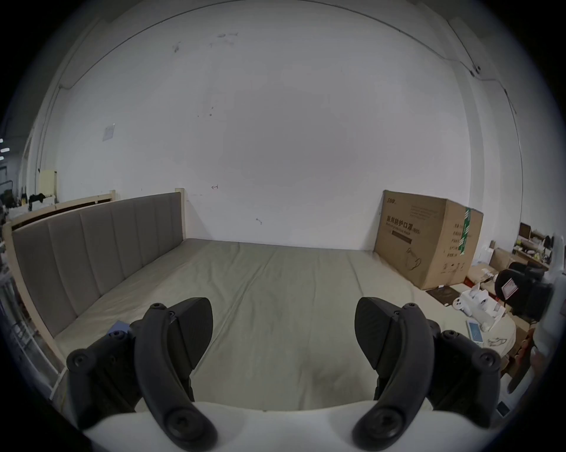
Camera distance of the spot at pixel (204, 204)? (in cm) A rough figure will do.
Somewhere near 113 centimetres.

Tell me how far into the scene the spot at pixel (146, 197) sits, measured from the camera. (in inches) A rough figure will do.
Roughly 28 inches.

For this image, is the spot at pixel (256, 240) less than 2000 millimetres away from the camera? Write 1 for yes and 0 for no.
1

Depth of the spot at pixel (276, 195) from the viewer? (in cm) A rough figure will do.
I'd estimate 114 centimetres.

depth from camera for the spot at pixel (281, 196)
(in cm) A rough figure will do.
Around 114 centimetres.

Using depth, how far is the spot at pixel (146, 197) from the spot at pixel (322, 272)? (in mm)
Looks like 1036 millimetres.

